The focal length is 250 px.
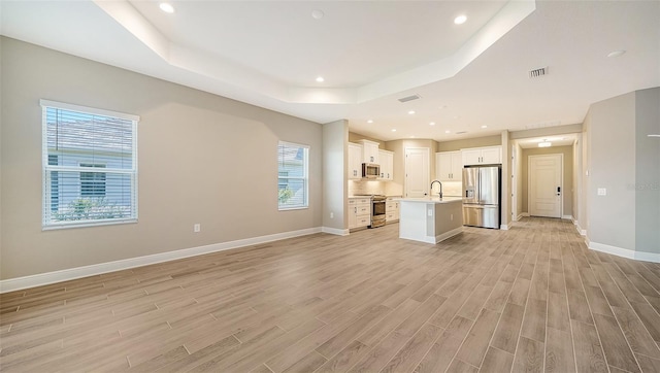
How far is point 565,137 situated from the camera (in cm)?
712

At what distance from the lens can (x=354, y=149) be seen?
7.09m

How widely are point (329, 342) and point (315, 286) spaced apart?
1.07m

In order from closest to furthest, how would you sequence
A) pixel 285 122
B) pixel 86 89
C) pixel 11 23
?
pixel 11 23 < pixel 86 89 < pixel 285 122

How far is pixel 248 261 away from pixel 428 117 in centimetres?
506

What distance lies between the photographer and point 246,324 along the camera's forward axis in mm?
2172

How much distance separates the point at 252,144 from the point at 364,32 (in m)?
3.02

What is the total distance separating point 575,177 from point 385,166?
5559mm

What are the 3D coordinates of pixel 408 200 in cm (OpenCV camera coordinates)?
(177, 31, 557)

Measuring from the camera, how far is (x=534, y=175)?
9.54 metres

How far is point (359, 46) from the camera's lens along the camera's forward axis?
3.42 m

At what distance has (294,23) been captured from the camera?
294 cm

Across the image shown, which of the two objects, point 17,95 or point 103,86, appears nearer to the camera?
point 17,95

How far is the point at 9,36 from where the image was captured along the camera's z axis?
9.29ft

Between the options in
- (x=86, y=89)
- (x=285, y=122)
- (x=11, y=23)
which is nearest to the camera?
(x=11, y=23)

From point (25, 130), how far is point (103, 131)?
0.69m

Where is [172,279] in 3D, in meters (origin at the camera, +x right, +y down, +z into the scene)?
(-2.01, 1.19, 3.18)

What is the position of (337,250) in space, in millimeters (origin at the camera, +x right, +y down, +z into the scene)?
(144, 1198, 4613)

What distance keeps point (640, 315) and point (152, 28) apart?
6040mm

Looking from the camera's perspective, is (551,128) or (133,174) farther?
(551,128)

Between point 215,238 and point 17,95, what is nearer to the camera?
point 17,95

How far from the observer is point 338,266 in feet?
12.2

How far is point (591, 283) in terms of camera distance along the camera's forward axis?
3078mm
